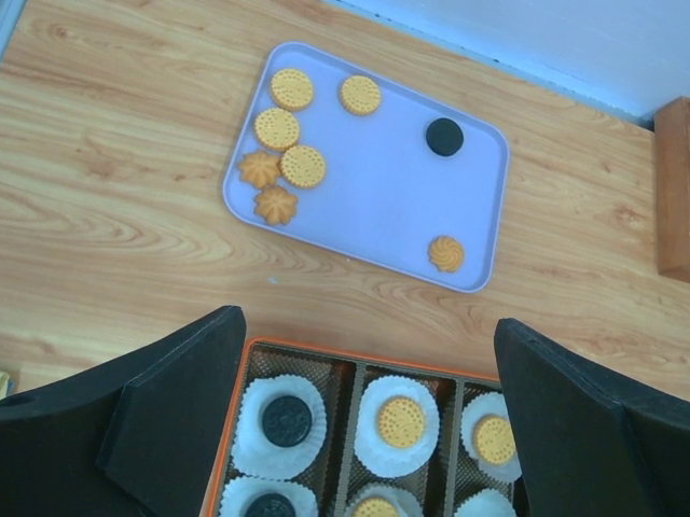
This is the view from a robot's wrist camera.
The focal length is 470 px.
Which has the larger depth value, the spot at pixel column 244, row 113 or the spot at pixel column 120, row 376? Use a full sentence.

Comparing how far the spot at pixel column 244, row 113 and the spot at pixel column 120, row 376 are from the camera, the farther is the spot at pixel column 244, row 113.

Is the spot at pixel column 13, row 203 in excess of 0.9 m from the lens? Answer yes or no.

No.

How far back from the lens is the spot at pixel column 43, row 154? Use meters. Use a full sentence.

The camera is separated from the spot at pixel column 43, row 154 by 0.438 m.

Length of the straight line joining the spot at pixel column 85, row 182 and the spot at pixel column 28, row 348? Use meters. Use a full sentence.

Measured point to point, the spot at pixel column 85, row 182 and the spot at pixel column 28, row 348 are 0.154 m apart.

